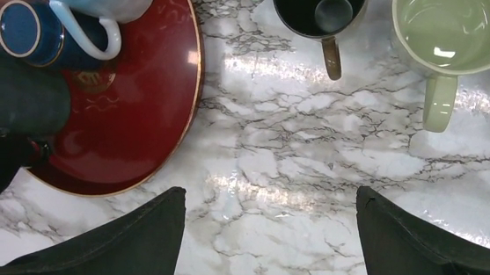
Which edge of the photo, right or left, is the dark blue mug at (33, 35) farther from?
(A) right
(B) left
A
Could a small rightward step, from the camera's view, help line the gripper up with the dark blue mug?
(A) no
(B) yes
A
